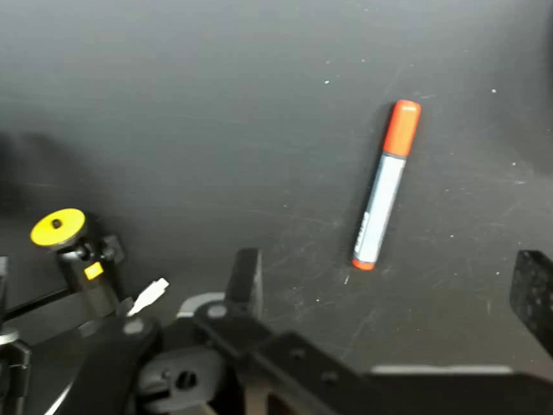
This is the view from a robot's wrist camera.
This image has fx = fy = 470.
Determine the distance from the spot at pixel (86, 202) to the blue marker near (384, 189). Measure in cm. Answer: Roughly 22.1 cm.
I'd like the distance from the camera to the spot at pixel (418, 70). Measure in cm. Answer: Roughly 32.6 cm.
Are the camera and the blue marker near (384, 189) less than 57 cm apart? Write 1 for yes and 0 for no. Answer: 1
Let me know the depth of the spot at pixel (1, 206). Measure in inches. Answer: Roughly 14.0 in.
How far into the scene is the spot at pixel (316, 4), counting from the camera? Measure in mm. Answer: Roughly 311 mm.
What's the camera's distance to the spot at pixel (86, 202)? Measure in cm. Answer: Roughly 35.7 cm.
